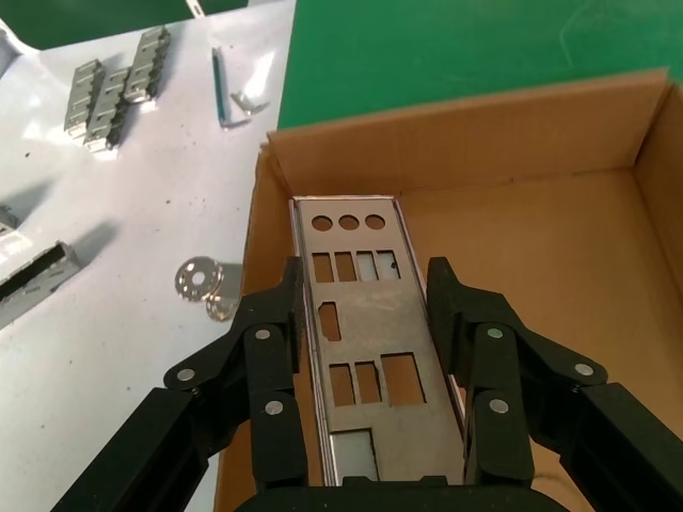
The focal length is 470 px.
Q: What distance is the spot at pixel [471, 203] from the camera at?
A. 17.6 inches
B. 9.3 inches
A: B. 9.3 inches
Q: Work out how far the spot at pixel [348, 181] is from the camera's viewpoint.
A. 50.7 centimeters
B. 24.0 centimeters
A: B. 24.0 centimeters
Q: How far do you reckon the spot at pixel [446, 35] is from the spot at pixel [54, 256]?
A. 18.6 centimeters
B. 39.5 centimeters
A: B. 39.5 centimeters
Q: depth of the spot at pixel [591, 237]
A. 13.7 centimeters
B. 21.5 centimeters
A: B. 21.5 centimeters
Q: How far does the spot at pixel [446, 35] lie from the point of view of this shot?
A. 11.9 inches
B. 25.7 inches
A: A. 11.9 inches
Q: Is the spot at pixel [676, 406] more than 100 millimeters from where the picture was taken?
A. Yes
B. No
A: A. Yes
